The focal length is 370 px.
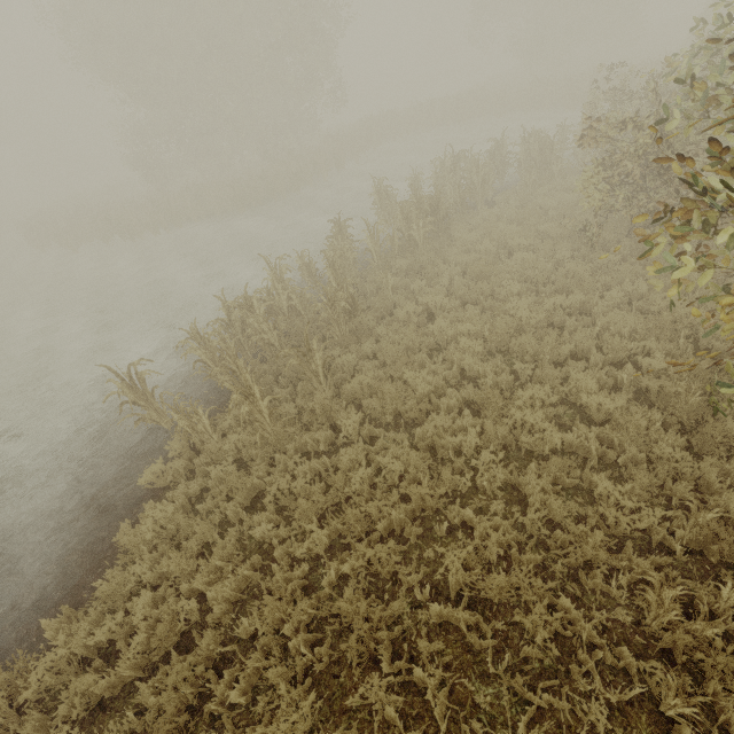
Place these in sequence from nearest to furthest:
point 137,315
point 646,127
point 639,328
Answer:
point 639,328 < point 646,127 < point 137,315

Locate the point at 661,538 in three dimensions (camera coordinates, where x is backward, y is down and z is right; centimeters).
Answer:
(-443, 207, 355)

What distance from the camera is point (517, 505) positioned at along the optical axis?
5258 mm

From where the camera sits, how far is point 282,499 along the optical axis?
6.01 m

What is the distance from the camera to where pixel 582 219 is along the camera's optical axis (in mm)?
10484

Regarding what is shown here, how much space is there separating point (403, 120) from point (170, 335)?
87.9 ft

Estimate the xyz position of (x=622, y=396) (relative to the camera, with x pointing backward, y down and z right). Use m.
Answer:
(-5.69, 0.45, 3.96)

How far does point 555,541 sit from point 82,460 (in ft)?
31.4

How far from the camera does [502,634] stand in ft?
13.4

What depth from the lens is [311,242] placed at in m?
15.8

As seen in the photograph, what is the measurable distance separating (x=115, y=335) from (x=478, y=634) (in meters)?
14.3

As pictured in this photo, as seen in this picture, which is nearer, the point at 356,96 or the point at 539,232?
the point at 539,232

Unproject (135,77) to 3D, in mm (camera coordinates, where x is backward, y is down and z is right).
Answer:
(-21969, -17335, -13833)

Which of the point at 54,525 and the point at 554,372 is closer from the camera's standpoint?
the point at 554,372

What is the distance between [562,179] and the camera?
13.9 metres

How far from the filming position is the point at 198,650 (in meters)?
4.52

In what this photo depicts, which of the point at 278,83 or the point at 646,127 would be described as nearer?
the point at 646,127

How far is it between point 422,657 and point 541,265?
866cm

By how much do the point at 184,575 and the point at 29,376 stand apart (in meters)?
11.4

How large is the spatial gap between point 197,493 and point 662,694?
6733 millimetres

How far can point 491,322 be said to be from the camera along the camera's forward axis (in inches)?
303

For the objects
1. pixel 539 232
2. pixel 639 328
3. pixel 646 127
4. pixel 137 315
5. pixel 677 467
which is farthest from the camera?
pixel 137 315

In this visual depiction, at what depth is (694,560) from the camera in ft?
13.6
